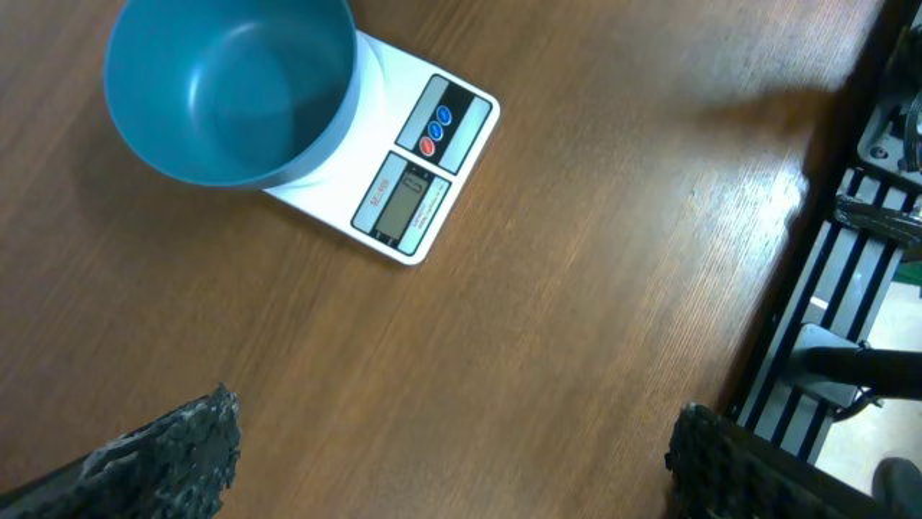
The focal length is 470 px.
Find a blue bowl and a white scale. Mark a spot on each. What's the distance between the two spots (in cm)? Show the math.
Blue bowl: pixel (228, 74), depth ≈ 36.3 cm
White scale: pixel (382, 189), depth ≈ 36.6 cm
Gap across the image ≈ 15.0 cm
Depth gap = 36.6 − 36.3 = 0.3 cm
Total distance = √(gap across the image² + depth gap²) = √(15.0² + 0.3²) = 15.0 cm
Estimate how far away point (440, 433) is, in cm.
35.9
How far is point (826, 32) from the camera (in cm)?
39.3
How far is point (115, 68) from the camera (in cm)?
30.7
